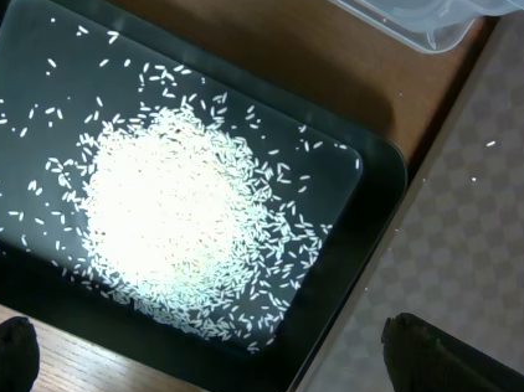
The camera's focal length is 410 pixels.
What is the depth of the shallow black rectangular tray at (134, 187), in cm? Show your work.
True span ≈ 19.1 cm
Edge pixels: (73, 333), (194, 46)
Span in the image = √((194 − 73)² + (333 − 46)²) = 311 px
Distance from the camera = focal length × true span / span in the image = 410 × 19.1 / 311 = 25.2 cm
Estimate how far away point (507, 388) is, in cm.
6.0
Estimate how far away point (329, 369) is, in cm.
29.4
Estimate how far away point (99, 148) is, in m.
0.26
